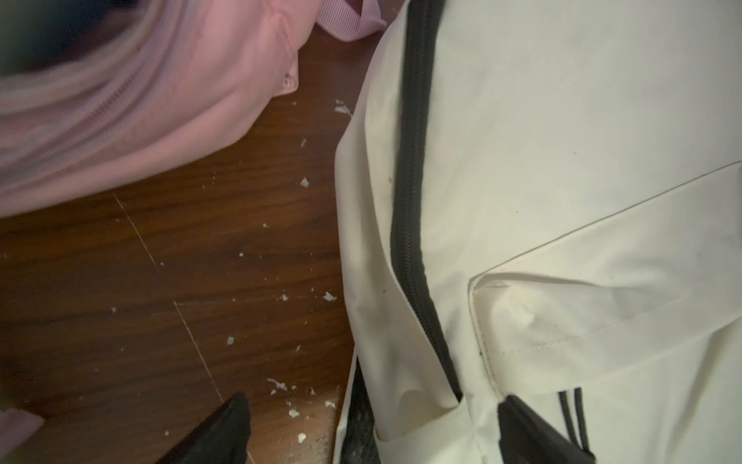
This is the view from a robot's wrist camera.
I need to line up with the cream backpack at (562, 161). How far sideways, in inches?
4.3 inches to the right

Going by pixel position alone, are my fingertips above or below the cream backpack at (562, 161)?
below

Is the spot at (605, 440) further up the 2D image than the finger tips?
no

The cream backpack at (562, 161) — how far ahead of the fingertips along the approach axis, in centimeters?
approx. 8.8 centimeters

